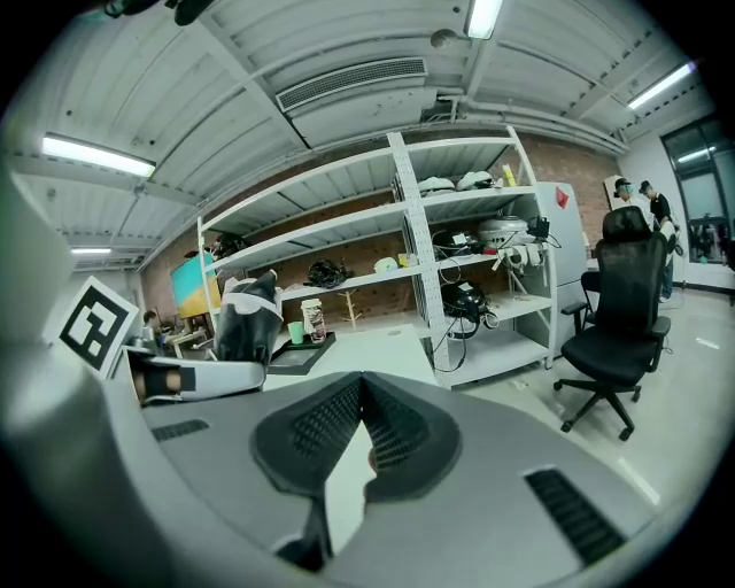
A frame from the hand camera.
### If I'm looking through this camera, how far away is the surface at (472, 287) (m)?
1.13

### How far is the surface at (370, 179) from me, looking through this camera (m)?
1.37

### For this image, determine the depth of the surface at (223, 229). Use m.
1.45

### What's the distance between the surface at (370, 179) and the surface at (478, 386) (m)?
1.96

